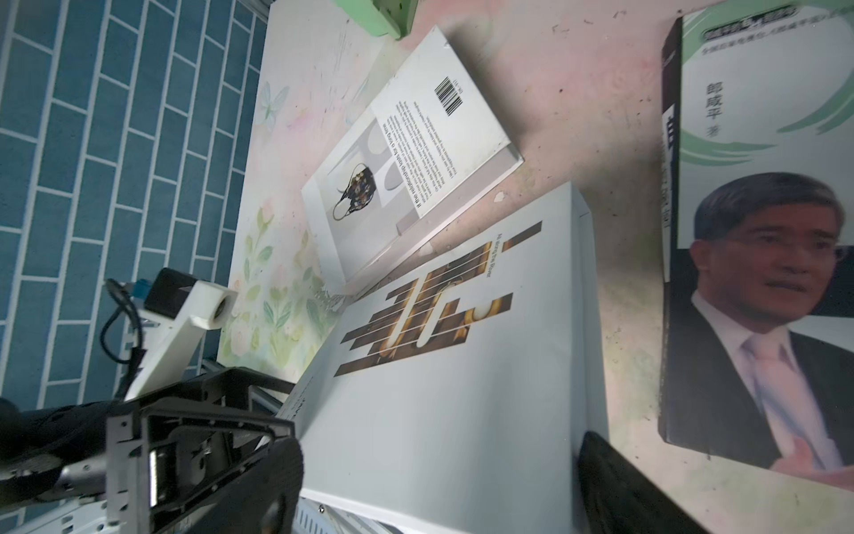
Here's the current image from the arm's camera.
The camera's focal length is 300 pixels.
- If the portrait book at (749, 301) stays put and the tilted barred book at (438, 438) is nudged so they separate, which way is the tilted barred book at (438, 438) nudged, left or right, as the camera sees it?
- Left.
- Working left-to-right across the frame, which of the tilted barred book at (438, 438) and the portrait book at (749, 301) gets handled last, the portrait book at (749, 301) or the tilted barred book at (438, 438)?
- The portrait book.
